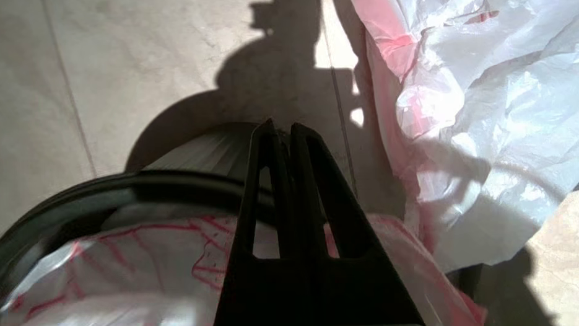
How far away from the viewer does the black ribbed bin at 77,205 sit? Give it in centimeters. 15.7 cm
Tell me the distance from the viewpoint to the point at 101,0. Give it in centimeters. 40.5 cm
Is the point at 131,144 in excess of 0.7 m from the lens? no
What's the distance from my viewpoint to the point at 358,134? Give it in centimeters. 43.0 cm
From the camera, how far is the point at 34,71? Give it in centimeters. 43.7 cm
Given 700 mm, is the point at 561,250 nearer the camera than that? yes
